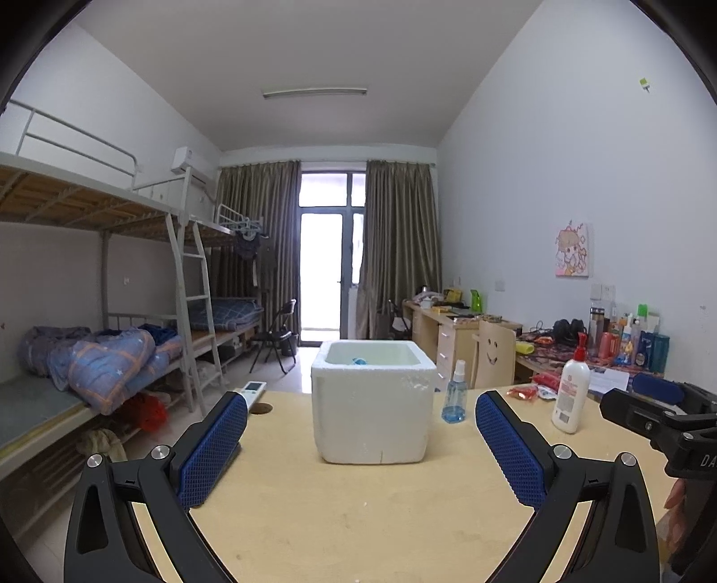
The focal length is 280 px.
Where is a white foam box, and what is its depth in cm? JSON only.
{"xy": [374, 406], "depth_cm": 36.1}
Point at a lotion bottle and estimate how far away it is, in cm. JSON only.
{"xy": [570, 390], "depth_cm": 40.2}
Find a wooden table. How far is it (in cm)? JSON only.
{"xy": [359, 516], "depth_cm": 26.8}
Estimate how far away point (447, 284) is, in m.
3.473
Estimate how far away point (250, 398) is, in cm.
54.7
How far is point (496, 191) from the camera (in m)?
2.065
